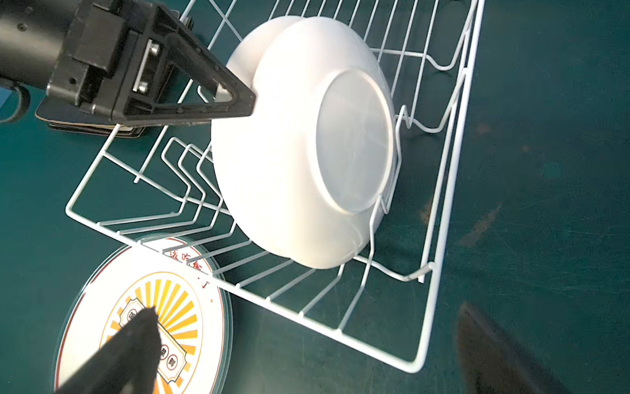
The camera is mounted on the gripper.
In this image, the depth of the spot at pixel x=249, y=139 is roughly 217 millimetres.
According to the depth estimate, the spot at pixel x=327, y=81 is 239 millimetres from the camera.
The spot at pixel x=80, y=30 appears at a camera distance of 156 millimetres.
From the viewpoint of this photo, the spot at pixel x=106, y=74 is 171 millimetres away.
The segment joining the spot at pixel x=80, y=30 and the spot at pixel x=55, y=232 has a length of 413 millimetres.
